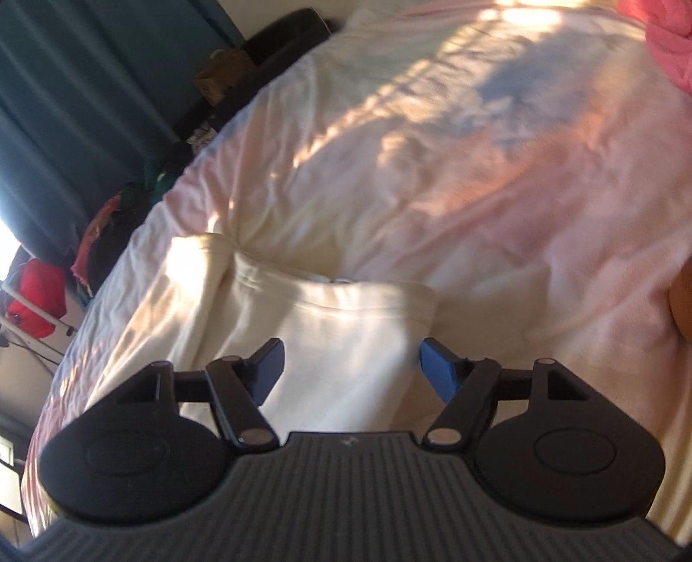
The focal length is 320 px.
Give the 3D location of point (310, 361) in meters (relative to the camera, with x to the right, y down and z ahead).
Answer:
(-0.030, 0.064, 0.220)

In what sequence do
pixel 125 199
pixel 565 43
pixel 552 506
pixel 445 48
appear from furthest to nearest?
pixel 125 199, pixel 445 48, pixel 565 43, pixel 552 506

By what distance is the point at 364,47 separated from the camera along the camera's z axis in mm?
529

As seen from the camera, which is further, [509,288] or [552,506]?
[509,288]

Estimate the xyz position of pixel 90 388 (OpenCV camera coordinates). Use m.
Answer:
(-0.445, 0.199, 0.384)

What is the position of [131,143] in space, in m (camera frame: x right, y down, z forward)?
(-1.090, -0.628, 1.219)

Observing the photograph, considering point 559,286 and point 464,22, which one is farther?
point 464,22

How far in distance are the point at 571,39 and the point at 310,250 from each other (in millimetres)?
439

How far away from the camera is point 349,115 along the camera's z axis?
0.40 metres

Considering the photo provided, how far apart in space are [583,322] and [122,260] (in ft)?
2.31

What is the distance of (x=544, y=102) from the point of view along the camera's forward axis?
0.24m

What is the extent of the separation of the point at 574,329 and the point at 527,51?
35.9cm

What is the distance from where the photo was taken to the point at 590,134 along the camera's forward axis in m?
0.19

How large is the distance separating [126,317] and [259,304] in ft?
1.06

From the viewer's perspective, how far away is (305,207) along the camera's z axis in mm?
340

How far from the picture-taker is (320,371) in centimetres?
20.9

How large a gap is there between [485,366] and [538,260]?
12.5 centimetres

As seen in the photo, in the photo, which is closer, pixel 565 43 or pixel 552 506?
pixel 552 506

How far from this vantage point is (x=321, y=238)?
0.30 m

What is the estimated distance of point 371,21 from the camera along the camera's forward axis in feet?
1.98

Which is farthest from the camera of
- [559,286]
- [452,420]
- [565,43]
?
[565,43]

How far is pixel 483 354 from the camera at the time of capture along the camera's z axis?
0.560ft

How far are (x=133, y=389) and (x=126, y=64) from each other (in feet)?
5.83
